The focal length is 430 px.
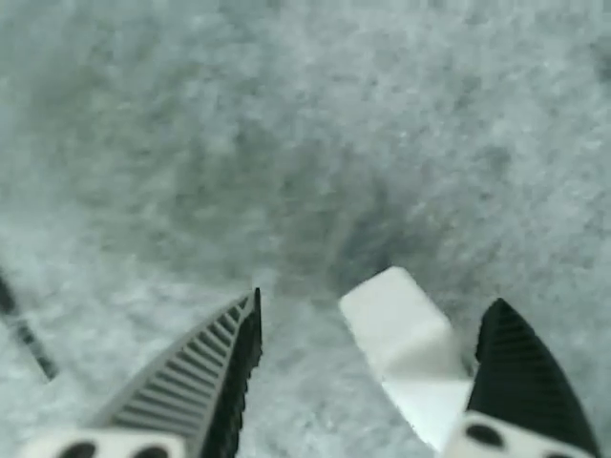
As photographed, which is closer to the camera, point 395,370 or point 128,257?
point 395,370

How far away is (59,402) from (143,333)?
47 millimetres

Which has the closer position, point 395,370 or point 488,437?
point 488,437

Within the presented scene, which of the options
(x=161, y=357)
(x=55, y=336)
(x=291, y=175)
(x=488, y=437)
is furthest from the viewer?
(x=55, y=336)

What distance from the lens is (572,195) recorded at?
0.393ft

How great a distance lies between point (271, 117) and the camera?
0.357ft

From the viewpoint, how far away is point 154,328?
13.9cm

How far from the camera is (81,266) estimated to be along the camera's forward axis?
128 millimetres

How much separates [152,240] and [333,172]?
0.183 feet

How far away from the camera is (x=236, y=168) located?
0.376 feet

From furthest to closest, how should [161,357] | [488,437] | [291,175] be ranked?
[291,175], [161,357], [488,437]

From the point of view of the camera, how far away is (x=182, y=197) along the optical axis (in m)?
0.119

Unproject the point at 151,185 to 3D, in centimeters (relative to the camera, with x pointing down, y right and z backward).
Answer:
(-1.2, -4.1, -11.7)

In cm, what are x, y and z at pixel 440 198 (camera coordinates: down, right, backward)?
(-0.9, 3.8, -12.0)

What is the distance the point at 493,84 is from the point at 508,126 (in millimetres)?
12

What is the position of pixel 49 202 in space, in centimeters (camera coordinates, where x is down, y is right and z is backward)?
(-0.8, -7.0, -11.9)

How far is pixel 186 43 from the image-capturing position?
0.101m

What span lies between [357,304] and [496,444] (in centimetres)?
5.2

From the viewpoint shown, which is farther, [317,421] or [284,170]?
[317,421]

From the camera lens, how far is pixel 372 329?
4.36 inches

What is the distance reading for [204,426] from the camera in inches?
3.05

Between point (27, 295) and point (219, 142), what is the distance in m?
0.079

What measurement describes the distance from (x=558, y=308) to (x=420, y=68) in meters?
0.089
